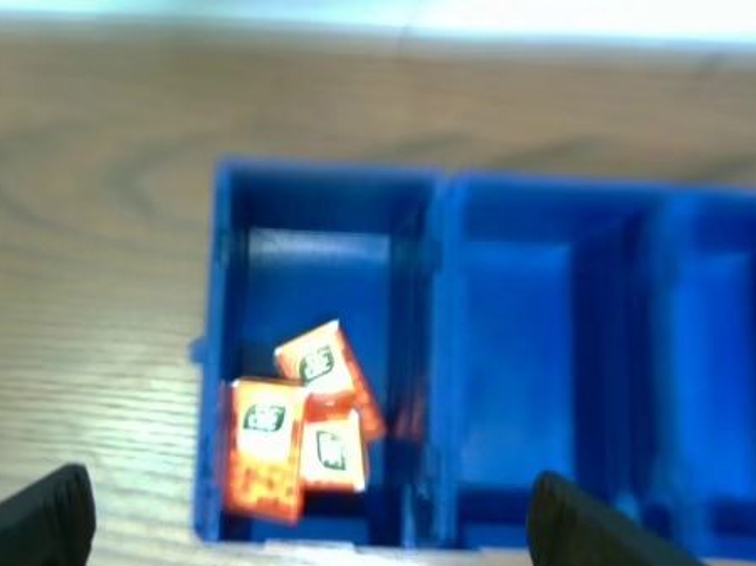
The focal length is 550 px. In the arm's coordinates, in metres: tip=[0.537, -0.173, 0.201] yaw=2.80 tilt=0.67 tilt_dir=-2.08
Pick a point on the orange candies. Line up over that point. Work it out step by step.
Orange candies: pixel (311, 440)
Going straight down, the gripper lands at: (278, 447)
Gap right in the picture: about 0.016 m
Gap up in the picture: about 0.003 m
Picture right, in the arm's axes = (cos(yaw), sin(yaw)) = (cos(2.80), sin(2.80)) = (-0.942, 0.335)
Picture up, in the arm's axes = (-sin(yaw), cos(yaw)) = (-0.335, -0.942)
Move = gap right * picture right + gap up * picture up = 0.016 * (-0.942, 0.335) + 0.003 * (-0.335, -0.942) = (-0.016, 0.003) m
Target = tip + move = (0.537, -0.173) + (-0.016, 0.003) = (0.521, -0.170) m
Distance to move = sqrt((-0.016)^2 + 0.003^2) = 0.016 m
Lined up before moving (within 0.02 m)? 0.016 < 0.02, so yes
